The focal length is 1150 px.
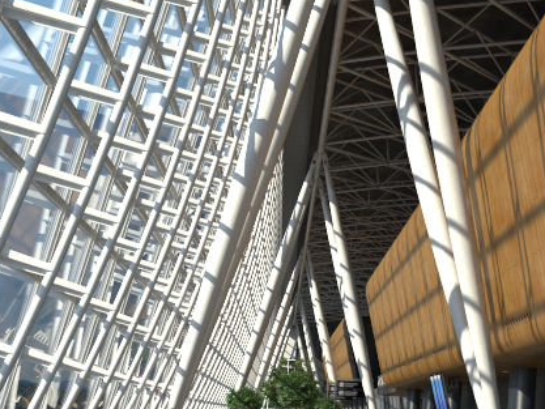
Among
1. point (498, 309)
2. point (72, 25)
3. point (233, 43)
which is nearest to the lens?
point (72, 25)

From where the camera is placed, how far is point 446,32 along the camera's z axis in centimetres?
4998

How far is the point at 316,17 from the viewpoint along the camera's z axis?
31.2 metres

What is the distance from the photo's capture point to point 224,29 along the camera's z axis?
25.8m

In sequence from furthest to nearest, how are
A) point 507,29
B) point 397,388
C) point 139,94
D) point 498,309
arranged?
point 397,388
point 507,29
point 498,309
point 139,94

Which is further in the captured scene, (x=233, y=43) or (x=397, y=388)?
(x=397, y=388)

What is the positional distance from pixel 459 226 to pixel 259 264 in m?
29.1

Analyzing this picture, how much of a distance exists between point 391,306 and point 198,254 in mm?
19830

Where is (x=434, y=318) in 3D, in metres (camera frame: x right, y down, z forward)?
(4.83, 3.43, 35.38)

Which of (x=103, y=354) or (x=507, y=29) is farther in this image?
(x=507, y=29)

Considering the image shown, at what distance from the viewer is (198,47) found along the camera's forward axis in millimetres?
24931

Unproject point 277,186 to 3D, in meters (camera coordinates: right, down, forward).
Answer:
(0.20, -0.81, 55.43)

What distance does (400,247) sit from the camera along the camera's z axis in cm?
4046

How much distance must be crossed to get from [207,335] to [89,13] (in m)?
17.1

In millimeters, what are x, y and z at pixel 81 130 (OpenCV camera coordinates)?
(-2736, -1074, 16760)

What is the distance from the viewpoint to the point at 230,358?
186ft

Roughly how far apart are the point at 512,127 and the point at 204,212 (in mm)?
14264

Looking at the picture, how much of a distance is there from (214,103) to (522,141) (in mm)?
5645

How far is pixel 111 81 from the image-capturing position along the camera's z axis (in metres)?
17.9

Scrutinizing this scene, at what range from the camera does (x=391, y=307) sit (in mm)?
46245

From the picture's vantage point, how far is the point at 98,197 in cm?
1929

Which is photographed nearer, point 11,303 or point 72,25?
point 72,25

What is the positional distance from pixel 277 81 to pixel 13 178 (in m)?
12.6
